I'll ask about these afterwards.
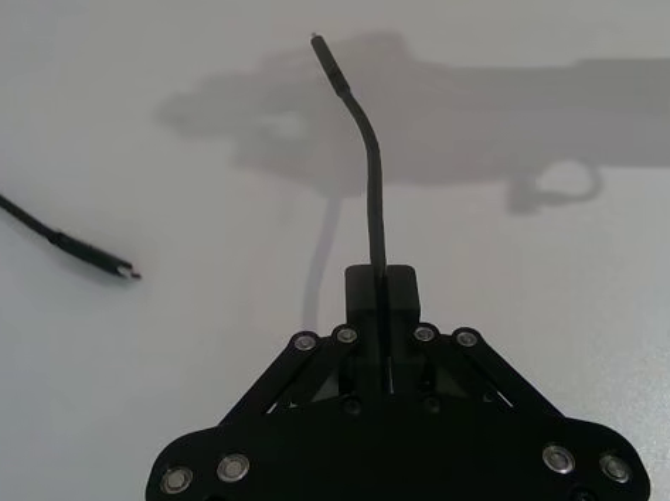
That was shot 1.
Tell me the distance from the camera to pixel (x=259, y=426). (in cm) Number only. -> 11.2
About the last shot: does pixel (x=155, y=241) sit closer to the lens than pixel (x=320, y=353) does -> no
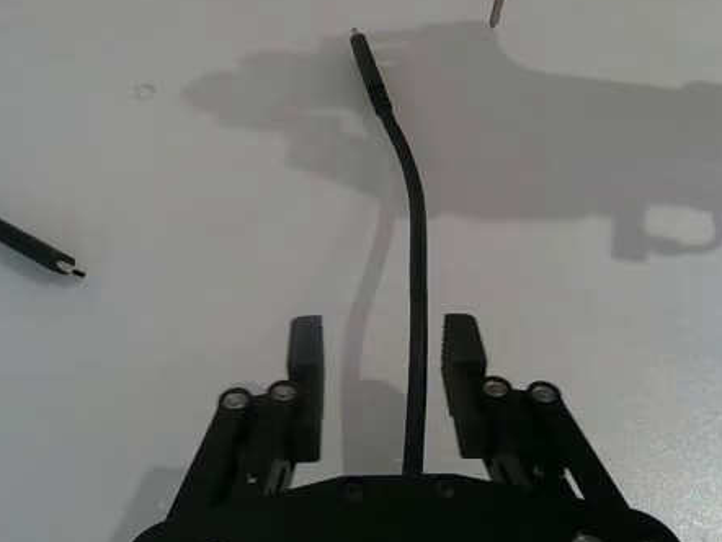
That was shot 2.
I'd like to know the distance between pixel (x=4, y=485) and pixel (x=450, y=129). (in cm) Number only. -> 21.0
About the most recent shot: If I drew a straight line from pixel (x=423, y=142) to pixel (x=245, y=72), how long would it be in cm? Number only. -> 8.8
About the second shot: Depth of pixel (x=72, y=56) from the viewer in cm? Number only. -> 28.8
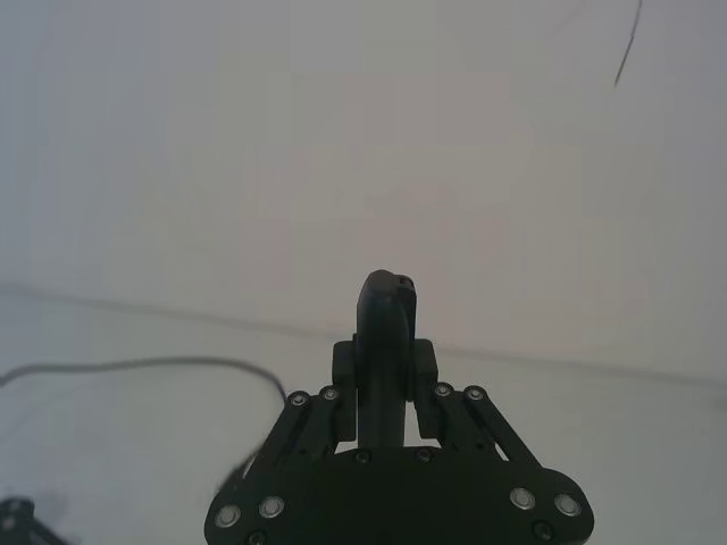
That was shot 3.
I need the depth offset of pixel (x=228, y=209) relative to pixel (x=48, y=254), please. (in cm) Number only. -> -10.1
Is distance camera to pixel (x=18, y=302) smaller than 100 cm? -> yes
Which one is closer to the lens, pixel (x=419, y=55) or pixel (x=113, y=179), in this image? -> pixel (x=419, y=55)
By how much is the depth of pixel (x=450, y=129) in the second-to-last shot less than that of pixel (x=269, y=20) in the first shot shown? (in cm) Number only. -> 7.6
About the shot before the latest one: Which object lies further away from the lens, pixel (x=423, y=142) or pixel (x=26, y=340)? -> pixel (x=423, y=142)
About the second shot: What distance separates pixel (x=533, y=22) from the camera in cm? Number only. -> 32.1
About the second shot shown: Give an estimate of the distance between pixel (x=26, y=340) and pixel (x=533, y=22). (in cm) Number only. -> 26.9
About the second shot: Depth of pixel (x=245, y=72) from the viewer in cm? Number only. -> 29.0
